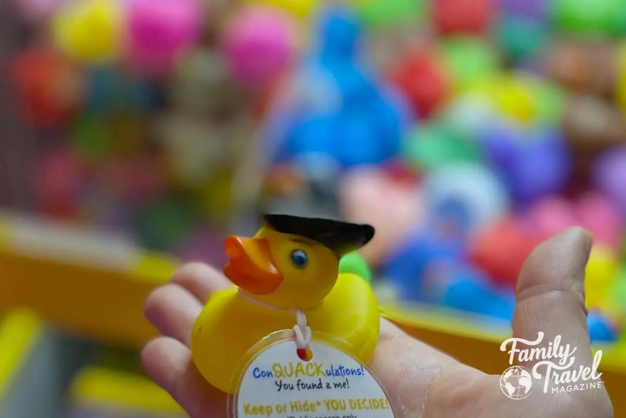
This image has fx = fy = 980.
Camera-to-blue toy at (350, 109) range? ~0.594 meters
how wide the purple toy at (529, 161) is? ~0.057 meters
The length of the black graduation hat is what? ~0.036 meters
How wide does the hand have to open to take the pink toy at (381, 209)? ~0.046 meters
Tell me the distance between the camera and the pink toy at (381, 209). ~0.534 meters
